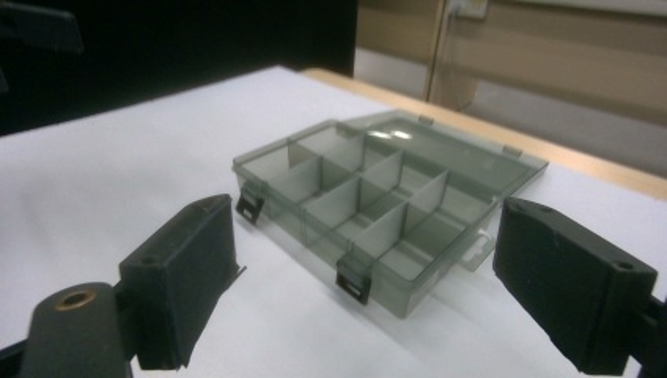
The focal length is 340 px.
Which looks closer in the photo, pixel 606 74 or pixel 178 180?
pixel 178 180

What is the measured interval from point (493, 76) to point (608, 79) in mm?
385

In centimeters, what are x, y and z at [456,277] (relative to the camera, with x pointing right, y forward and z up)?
(9.3, 25.5, -6.6)

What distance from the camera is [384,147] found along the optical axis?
0.344 meters

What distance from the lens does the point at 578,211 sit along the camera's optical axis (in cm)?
32.1

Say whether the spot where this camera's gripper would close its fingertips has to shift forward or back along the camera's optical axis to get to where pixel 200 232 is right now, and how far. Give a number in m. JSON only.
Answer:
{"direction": "back", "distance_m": 0.039}

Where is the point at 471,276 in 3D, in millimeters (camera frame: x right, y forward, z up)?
(104, 256, -65)

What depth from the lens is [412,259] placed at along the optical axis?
26.8cm

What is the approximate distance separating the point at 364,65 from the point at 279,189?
2439mm

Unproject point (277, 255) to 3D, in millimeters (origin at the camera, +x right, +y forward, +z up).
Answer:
(-44, 271, -53)

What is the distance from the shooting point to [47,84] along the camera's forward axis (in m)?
0.514

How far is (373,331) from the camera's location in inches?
8.61

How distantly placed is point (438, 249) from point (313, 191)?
5.06 inches

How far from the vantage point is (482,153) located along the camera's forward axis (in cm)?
39.4

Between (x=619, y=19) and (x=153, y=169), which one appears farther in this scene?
(x=619, y=19)

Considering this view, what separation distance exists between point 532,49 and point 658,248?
1.141m

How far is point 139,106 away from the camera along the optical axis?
51.0 centimetres

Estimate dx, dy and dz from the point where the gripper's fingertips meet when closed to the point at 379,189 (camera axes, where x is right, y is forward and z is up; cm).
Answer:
(2.9, 16.4, 0.6)

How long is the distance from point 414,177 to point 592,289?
284 millimetres

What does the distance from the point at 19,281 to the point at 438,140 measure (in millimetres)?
418

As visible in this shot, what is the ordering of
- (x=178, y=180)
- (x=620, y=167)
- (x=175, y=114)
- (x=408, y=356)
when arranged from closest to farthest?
1. (x=408, y=356)
2. (x=178, y=180)
3. (x=620, y=167)
4. (x=175, y=114)

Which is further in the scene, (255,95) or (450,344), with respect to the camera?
(255,95)

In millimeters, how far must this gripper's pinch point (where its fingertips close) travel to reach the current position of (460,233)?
147

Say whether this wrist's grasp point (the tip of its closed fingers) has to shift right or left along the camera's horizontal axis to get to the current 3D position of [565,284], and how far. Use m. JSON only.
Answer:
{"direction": "right", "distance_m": 0.040}

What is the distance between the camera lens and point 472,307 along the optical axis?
0.234m

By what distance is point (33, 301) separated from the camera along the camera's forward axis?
9.25 inches

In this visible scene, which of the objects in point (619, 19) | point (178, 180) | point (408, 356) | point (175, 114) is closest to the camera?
point (408, 356)
